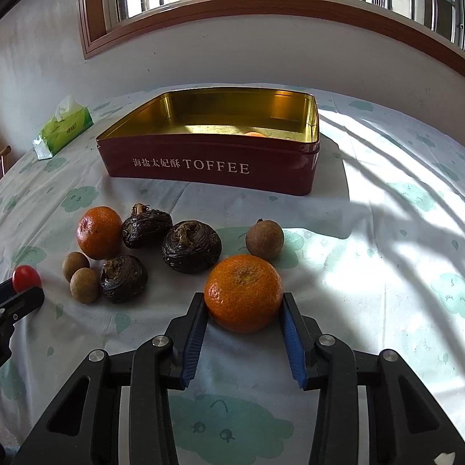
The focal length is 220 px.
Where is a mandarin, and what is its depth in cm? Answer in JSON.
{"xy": [244, 292], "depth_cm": 10.0}
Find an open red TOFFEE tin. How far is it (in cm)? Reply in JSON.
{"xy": [208, 166], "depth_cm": 18.3}
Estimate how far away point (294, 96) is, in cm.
25.4
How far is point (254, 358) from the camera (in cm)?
10.8
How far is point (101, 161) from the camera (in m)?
0.246
